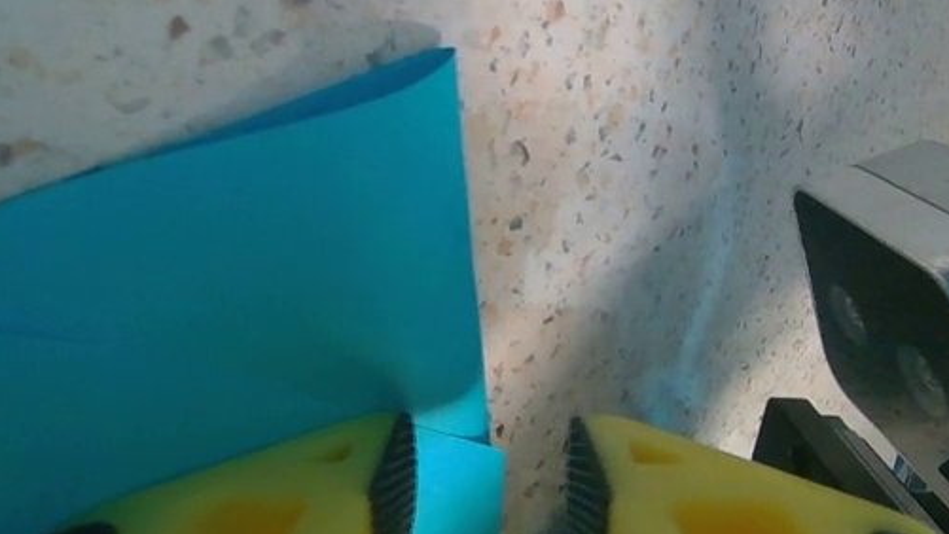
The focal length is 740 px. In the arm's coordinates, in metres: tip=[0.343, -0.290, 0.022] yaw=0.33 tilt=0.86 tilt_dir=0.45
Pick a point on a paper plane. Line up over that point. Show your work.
Paper plane: at (177, 332)
Where the gripper would land: (440, 419)
Gap right in the image ≈ -0.032 m
Gap up in the image ≈ 0.029 m
Image right, in the arm's axes = (cos(yaw), sin(yaw)) = (cos(0.33), sin(0.33)) = (0.946, 0.324)
Image up, in the arm's axes = (-sin(yaw), cos(yaw)) = (-0.324, 0.946)
Move = gap right × image right + gap up × image up = -0.032 × (0.946, 0.324) + 0.029 × (-0.324, 0.946) = (-0.040, 0.017) m
Target = tip + move = (0.343, -0.290) + (-0.040, 0.017) = (0.303, -0.273) m
Distance to move = √((-0.040)² + 0.017²) = 0.043 m
Lined up to begin with (within 0.02 m)? 0.043 ≥ 0.02, so no
